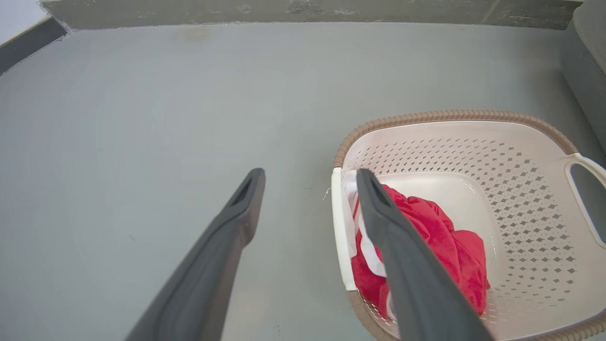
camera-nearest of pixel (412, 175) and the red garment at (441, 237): the red garment at (441, 237)
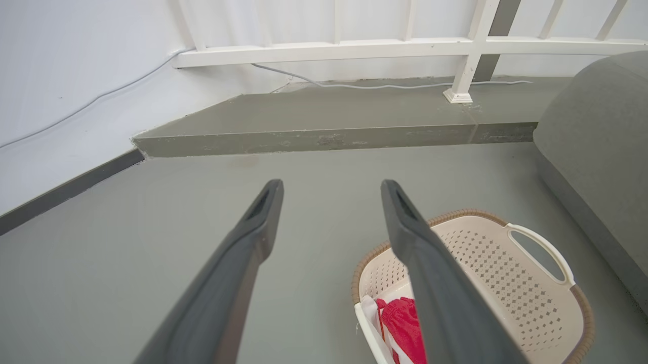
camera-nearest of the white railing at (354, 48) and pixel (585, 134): pixel (585, 134)
